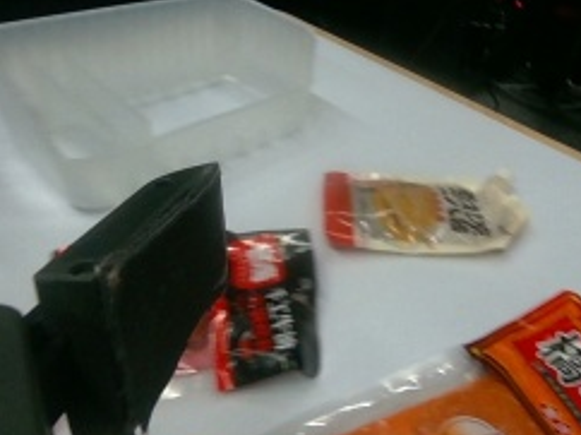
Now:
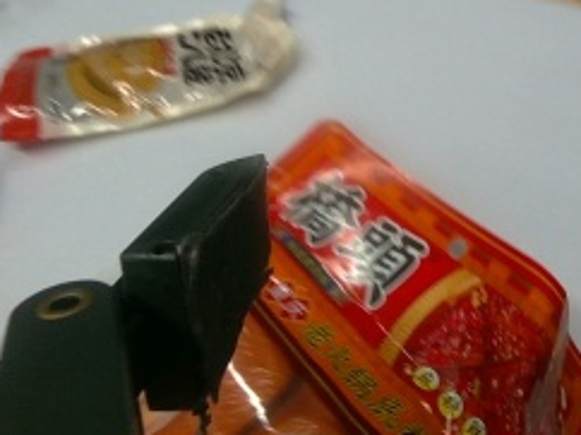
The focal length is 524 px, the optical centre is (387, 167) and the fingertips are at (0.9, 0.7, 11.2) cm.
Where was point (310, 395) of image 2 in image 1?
out of view
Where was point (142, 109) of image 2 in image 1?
[421, 241]
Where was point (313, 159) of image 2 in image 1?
[556, 318]
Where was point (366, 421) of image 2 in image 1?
out of view
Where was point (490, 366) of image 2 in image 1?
out of view
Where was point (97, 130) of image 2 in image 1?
[388, 249]
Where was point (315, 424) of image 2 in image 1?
out of view
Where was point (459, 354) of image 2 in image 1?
out of view
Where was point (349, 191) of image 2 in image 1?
out of view
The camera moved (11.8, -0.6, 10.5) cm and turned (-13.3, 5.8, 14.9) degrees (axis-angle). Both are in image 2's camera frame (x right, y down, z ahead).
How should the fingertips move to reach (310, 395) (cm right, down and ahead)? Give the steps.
Same point in image 1: out of view, so can't triangulate
Depth ≈ 16.7 cm
Right of the camera = (x − centre x) × depth ÷ focal length = (310 − 387) × 16.7 ÷ 524 = -2.5 cm
Down from the camera = (y − centre y) × depth ÷ focal length = (395 − 167) × 16.7 ÷ 524 = 7.3 cm
From the fingertips = (right, down, depth) − fingertips = (-2.5, 7.3, 16.7) − (0.9, 0.7, 11.2) = (-3.4, 6.6, 5.5) cm
Between the fingers? no
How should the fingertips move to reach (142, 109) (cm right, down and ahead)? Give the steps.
Same point in image 1: (421, 241)
Lens distortion: small
Corrected for the turn = (421, 241) rotated by (13.3, -5.8, -14.9) degrees = (370, 116)
Shift in x = 370 − 142 = 228 px
Pixels from centre = 370 − 387 = -17 px
Depth = (focal length × move right − pixels from centre × move ahead) ÷ shift = (524 × 11.8 − (-17) × 10.5) ÷ 228 = (6183.2 − (-178.5)) ÷ 228 = 6361.7 ÷ 228 = 27.9 cm
Right of the camera = (x − centre x) × depth ÷ focal length = (142 − 387) × 27.9 ÷ 524 = -13.0 cm
Down from the camera = (y − centre y) × depth ÷ focal length = (109 − 167) × 27.9 ÷ 524 = -3.1 cm
From the fingertips = (right, down, depth) − fingertips = (-13.0, -3.1, 27.9) − (0.9, 0.7, 11.2) = (-13.9, -3.8, 16.7) cm
Between the fingers? no
